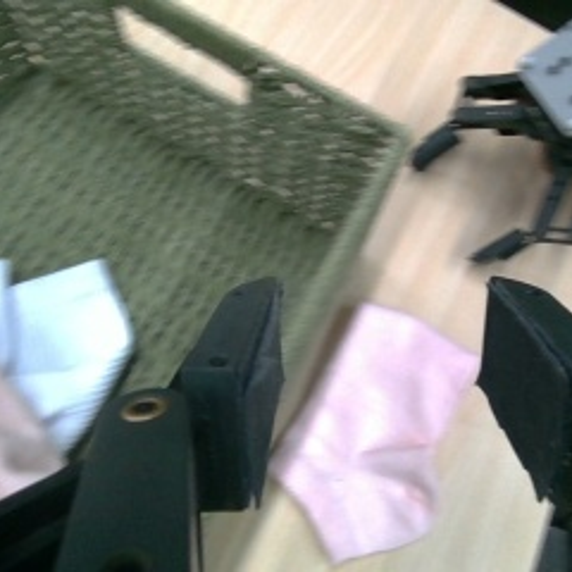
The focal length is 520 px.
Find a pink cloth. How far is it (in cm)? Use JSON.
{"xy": [382, 418], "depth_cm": 30.9}
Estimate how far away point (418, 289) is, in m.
0.347
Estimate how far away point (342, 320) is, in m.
0.328
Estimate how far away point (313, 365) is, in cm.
31.2
